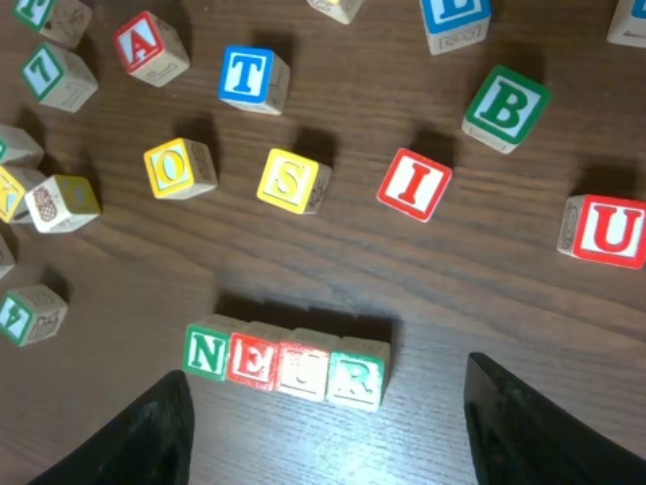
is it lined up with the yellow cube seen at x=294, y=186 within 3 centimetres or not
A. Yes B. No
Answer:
A
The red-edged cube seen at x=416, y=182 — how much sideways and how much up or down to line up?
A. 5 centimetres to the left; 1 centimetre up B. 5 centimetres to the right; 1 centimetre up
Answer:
B
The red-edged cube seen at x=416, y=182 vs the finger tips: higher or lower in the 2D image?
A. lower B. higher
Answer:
B
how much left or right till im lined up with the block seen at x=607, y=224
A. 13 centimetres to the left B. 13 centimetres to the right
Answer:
B
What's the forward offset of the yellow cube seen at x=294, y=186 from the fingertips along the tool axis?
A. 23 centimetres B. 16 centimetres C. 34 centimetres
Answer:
B
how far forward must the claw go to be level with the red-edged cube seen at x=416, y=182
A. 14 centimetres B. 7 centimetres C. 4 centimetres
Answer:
A
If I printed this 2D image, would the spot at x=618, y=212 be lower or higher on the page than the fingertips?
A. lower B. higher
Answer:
B
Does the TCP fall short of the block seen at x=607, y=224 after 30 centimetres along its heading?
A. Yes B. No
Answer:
B
